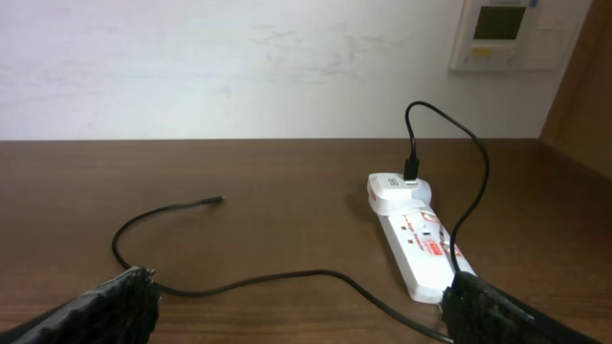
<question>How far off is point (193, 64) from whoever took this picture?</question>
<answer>21.5 in</answer>
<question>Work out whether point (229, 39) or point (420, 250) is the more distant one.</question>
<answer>Point (229, 39)</answer>
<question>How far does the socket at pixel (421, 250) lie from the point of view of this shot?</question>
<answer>12.4 in</answer>
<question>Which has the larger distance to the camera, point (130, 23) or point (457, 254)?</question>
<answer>Point (130, 23)</answer>
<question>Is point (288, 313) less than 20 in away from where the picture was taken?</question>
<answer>Yep</answer>
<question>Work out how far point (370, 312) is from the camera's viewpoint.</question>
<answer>11.1 in</answer>
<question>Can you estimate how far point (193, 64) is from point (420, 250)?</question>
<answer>18.6 in</answer>
